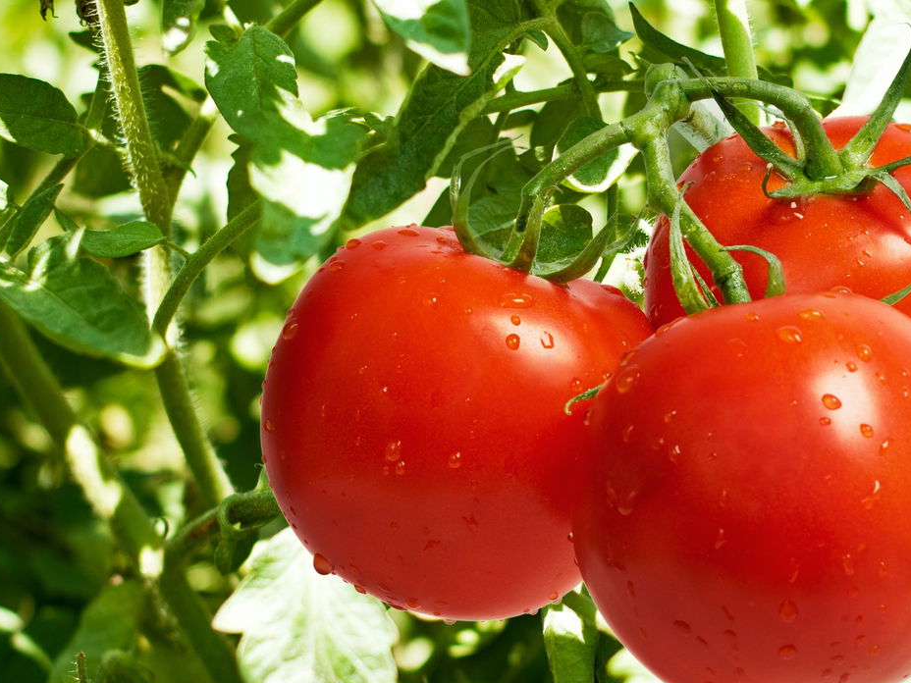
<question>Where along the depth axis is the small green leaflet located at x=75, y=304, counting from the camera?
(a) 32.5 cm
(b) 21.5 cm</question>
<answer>a</answer>
